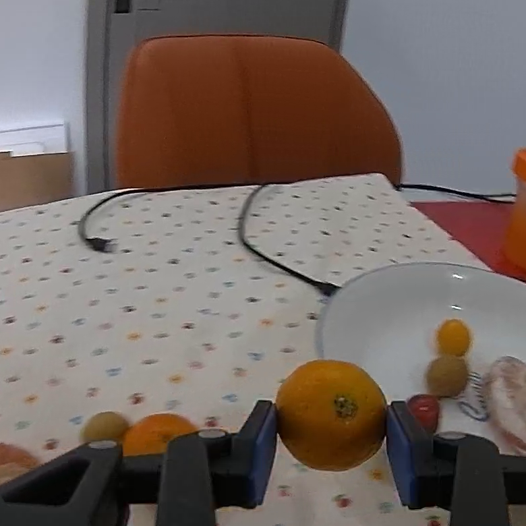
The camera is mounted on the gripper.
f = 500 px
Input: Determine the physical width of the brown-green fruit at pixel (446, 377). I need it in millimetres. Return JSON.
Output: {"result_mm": 25}
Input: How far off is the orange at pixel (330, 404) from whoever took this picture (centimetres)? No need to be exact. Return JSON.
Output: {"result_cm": 14}
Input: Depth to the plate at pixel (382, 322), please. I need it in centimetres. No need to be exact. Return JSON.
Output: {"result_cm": 33}
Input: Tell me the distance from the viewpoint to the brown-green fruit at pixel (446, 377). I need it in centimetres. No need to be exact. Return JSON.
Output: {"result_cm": 29}
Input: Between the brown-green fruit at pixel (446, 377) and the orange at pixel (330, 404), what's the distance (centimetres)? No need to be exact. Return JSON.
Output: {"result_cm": 16}
